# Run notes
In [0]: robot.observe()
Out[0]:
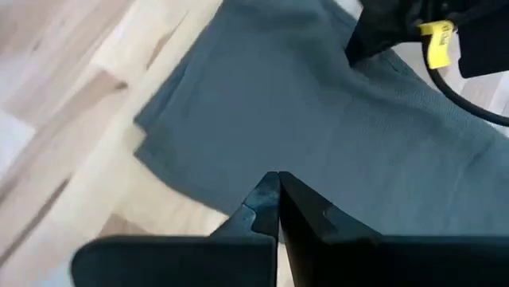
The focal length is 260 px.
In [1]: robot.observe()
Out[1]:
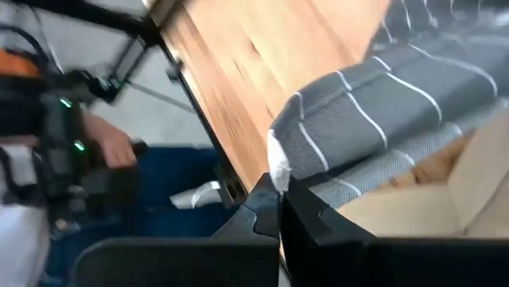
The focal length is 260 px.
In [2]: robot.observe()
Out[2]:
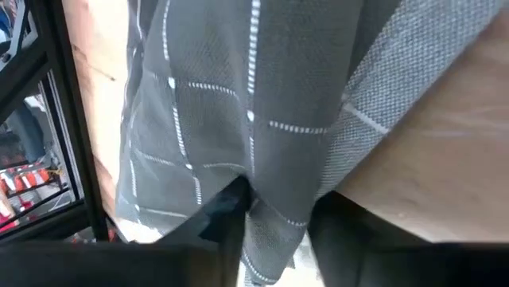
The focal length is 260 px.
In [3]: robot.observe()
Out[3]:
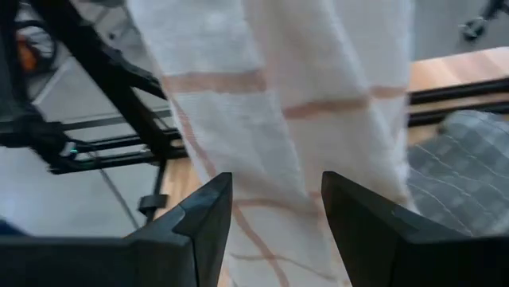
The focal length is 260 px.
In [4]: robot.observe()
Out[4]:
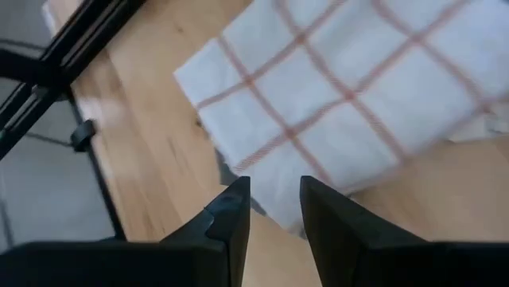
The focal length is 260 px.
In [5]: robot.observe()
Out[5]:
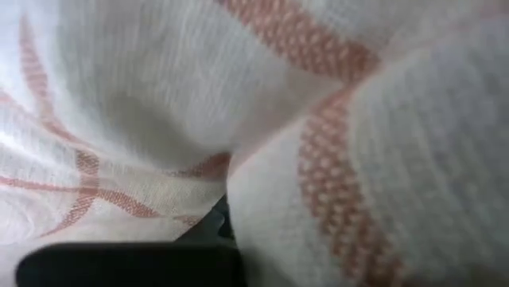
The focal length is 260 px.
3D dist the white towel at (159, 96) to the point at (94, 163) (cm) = 5.7
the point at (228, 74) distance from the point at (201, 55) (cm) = 1.1
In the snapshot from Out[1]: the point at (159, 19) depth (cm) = 60.6
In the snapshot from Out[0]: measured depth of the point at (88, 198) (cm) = 21.9
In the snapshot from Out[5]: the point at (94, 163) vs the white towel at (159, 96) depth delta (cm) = 2.6
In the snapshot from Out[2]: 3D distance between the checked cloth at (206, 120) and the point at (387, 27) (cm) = 7.0
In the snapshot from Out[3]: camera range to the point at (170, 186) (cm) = 50.4
